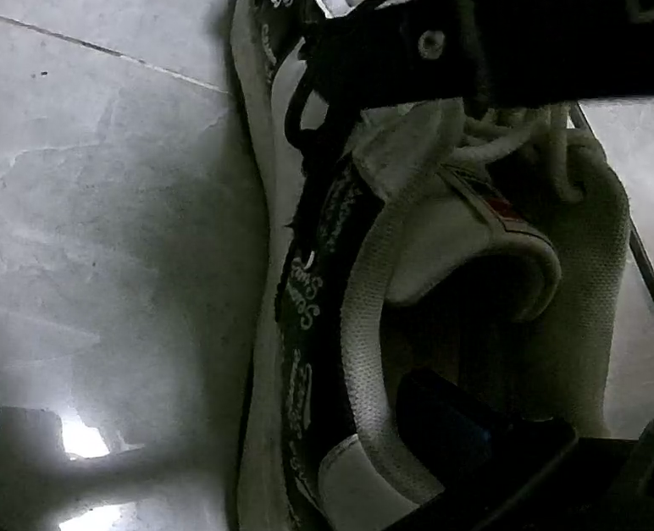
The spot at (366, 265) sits 6 inches from the camera.
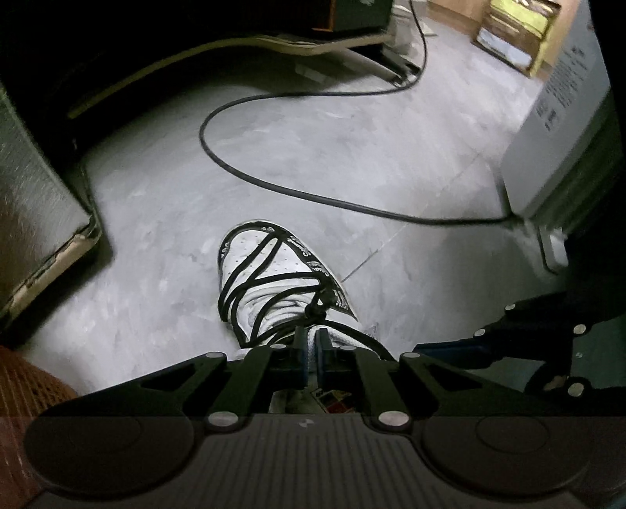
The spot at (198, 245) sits 13 inches from the camera.
